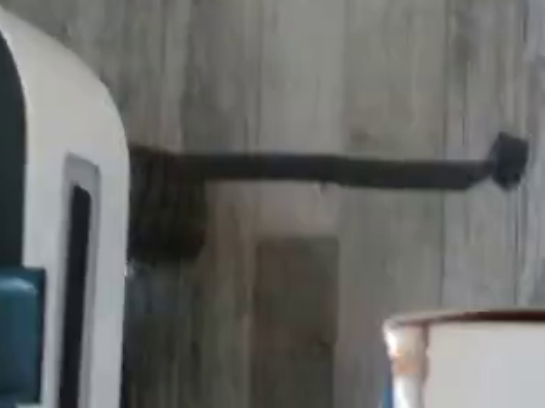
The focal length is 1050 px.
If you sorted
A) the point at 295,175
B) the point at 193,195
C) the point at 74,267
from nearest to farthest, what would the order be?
the point at 74,267
the point at 193,195
the point at 295,175

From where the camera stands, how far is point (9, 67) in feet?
1.258

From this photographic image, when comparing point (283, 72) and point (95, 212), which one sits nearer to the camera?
point (95, 212)

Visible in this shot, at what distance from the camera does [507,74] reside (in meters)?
0.660

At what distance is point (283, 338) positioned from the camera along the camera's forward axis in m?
0.674

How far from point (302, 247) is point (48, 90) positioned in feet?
0.997

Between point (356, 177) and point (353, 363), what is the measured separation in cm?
11.9

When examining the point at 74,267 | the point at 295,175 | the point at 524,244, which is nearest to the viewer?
the point at 74,267

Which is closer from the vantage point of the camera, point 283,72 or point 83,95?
point 83,95

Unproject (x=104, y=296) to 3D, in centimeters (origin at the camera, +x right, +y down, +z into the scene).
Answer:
(-6.7, 3.7, 43.4)

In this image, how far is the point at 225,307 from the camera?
0.686 metres

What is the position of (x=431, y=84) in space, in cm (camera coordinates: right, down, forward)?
(10.2, -7.6, 67.1)

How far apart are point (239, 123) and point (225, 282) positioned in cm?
10.5

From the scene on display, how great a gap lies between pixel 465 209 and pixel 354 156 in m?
0.079

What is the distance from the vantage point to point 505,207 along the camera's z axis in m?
0.649

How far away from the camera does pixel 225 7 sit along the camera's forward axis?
28.02 inches

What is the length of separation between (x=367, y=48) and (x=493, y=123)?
0.316ft

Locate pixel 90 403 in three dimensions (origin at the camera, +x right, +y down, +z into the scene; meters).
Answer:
(-0.071, 0.079, 0.425)

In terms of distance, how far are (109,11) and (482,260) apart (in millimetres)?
300

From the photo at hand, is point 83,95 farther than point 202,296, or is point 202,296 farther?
point 202,296

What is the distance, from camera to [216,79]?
0.708 m

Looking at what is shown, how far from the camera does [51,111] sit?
1.299 ft

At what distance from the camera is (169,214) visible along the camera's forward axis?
0.566 metres
